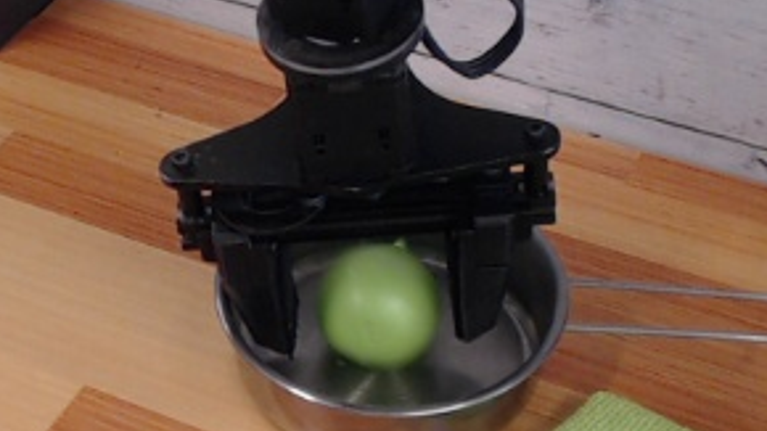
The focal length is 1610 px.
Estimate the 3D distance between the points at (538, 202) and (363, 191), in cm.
4.9
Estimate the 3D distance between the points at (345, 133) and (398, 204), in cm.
3.8
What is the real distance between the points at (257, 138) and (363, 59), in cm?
6.0
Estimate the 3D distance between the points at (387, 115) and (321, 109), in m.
0.016
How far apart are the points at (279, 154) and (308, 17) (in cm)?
5.5
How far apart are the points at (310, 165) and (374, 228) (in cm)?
3.5
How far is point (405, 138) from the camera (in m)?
0.397
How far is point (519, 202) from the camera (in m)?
0.422
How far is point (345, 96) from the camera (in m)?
0.385
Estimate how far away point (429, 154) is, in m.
0.411
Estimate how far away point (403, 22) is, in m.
0.376
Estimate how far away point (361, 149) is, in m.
0.399
